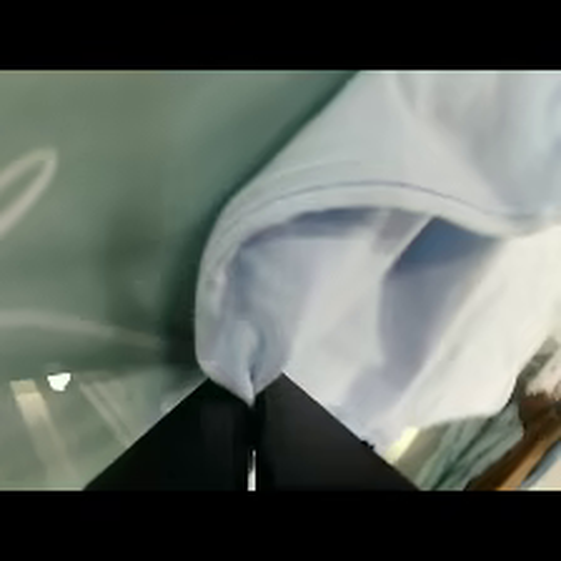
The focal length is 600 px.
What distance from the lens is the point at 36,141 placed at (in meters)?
0.098

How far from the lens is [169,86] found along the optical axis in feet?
0.358

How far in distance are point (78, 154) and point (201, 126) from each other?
0.085ft

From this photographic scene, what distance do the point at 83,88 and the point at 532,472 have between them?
834mm

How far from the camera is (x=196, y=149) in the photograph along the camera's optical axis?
0.121m

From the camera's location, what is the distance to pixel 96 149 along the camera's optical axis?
0.106m

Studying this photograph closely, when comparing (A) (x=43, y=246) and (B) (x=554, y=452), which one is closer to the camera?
(A) (x=43, y=246)

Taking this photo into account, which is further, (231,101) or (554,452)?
(554,452)

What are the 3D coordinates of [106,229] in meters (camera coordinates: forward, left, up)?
(0.117, 0.030, 0.012)

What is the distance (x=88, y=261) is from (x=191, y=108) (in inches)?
1.41

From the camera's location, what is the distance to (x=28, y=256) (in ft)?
0.358

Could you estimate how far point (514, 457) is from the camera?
76.6cm

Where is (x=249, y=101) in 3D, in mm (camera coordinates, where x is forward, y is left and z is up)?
(123, 3, 39)

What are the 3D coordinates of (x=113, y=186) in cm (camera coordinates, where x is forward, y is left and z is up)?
(11.3, 2.8, 1.9)

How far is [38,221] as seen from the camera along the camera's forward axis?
0.350ft

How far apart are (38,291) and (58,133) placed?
31 mm

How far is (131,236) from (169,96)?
0.095ft

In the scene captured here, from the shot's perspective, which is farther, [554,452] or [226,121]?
[554,452]

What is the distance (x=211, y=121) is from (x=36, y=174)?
3.6cm

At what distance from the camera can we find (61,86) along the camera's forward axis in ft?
0.316

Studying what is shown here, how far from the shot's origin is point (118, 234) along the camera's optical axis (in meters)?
0.120
